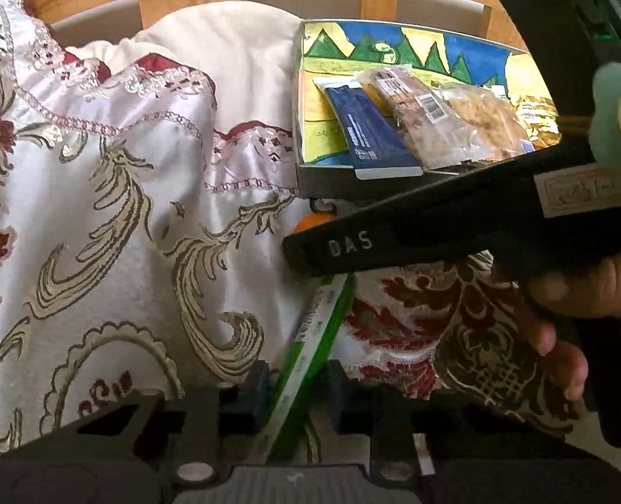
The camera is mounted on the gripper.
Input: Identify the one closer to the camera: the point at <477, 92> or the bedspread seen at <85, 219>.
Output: Looks like the bedspread seen at <85, 219>.
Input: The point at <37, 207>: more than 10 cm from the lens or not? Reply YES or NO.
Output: YES
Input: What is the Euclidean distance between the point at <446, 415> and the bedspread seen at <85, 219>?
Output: About 17.5 cm.
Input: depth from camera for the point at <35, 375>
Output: It's roughly 10.0 cm from the lens.
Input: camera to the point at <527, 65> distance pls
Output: Approximately 34.4 cm.
